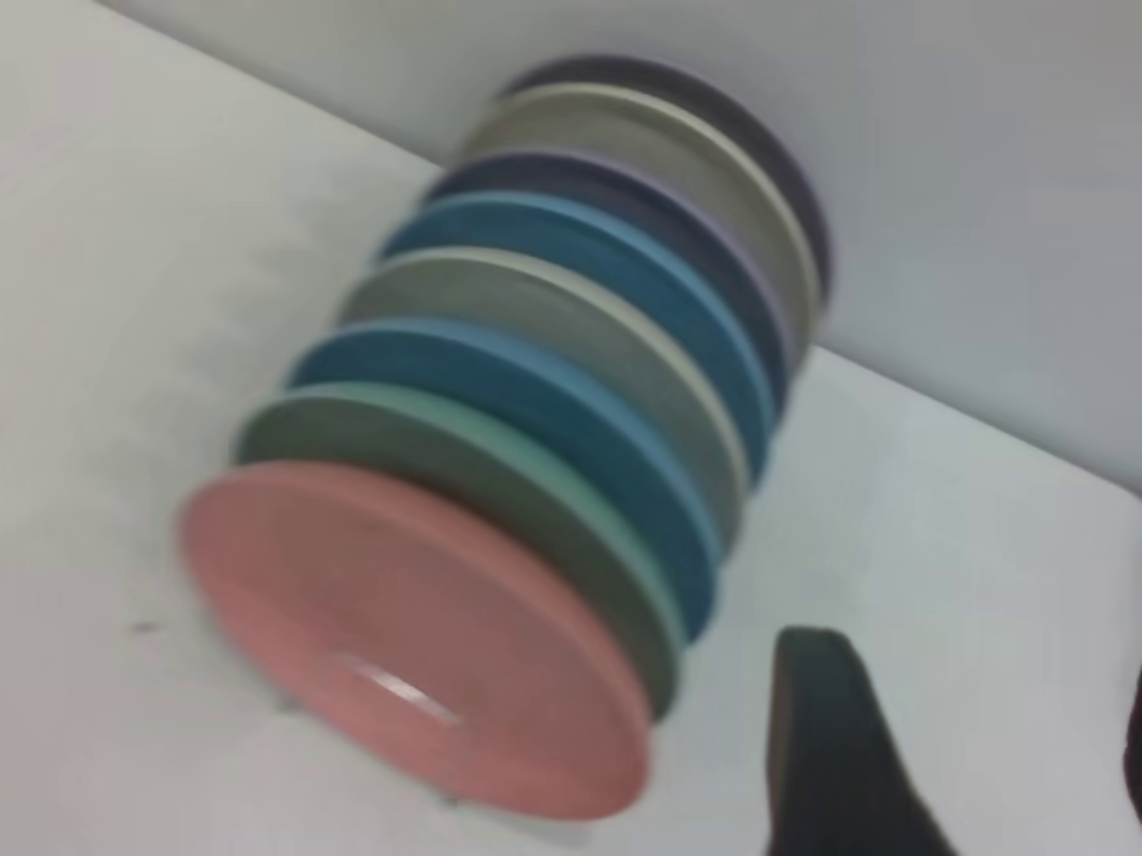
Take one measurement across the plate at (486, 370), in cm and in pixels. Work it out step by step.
Actual size ≈ 15.8 cm
Opposite edges: (357, 325), (721, 558)
Apparent size = √((721 - 357)² + (558 - 325)²) = 432 px
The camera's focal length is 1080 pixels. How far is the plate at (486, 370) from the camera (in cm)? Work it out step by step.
Distance from the camera = focal length · actual size / apparent size = 1080 · 15.8 / 432 = 39.5 cm
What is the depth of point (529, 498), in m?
0.363
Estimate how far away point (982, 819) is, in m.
0.560
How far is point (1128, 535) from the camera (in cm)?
67.9
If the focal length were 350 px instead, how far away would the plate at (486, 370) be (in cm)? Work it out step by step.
Distance from the camera = focal length · actual size / apparent size = 350 · 15.8 / 432 = 12.8 cm
